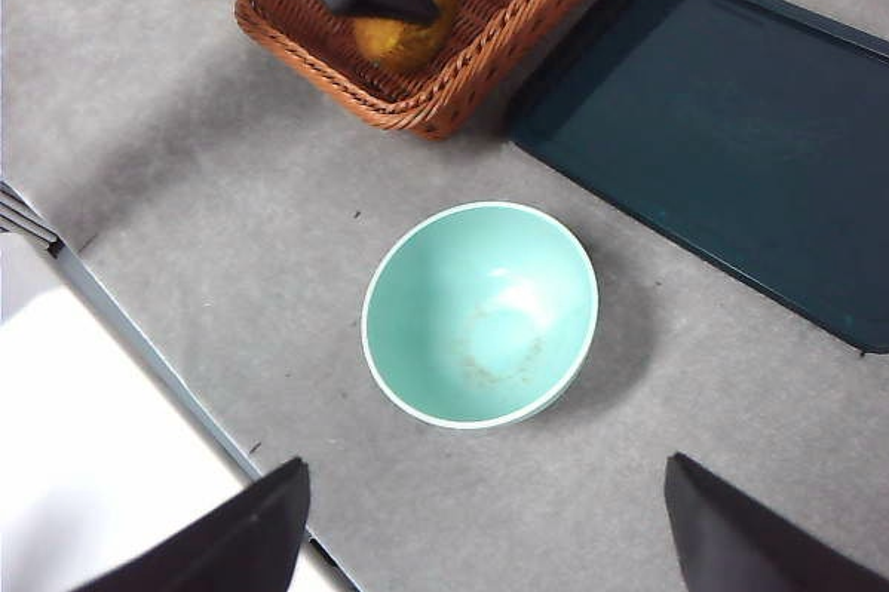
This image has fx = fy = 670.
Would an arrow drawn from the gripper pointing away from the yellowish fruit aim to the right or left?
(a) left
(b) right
(b) right
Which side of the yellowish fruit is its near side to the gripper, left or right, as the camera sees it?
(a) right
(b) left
(a) right
